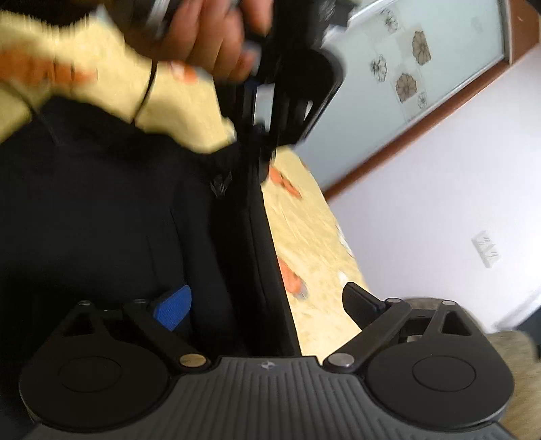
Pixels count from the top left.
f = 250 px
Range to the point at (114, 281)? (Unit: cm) 13.6cm
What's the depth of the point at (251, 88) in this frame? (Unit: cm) 19.0cm
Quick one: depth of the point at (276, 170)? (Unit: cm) 53.1cm
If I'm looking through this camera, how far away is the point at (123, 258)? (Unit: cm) 15.3cm
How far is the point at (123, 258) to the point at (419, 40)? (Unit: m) 1.324m
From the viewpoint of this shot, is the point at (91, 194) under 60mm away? no
